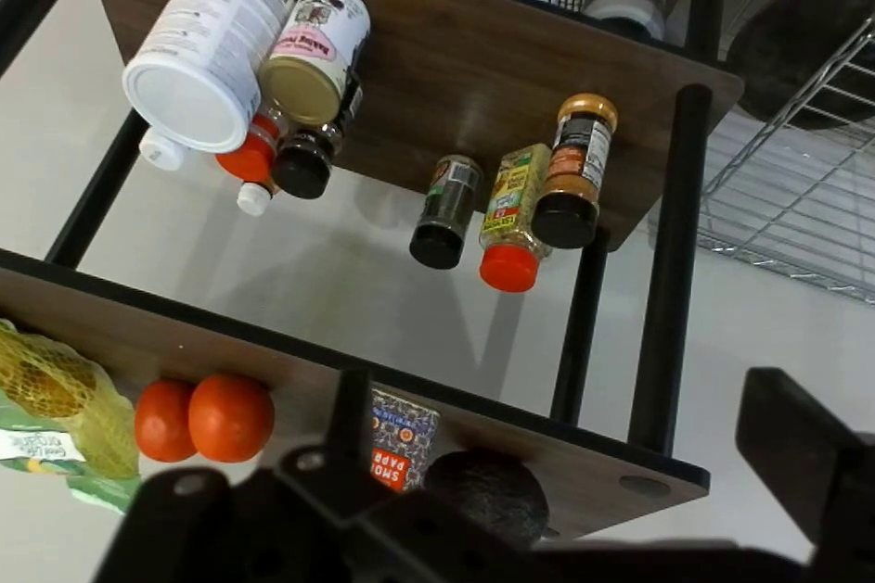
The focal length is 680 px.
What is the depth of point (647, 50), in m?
0.564
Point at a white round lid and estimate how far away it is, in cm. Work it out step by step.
Pixel: (163, 151)
Edges: (141, 140), (182, 163)
Size in the image = sqrt((182 - 141)**2 + (163 - 140)**2) = 47 px
Real size ~ 4.1 cm
Depth = focal length * real size / size in the image = 680 * 4.1 / 47 = 59.3 cm
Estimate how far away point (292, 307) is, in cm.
89.6
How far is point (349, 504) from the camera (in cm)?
10.3
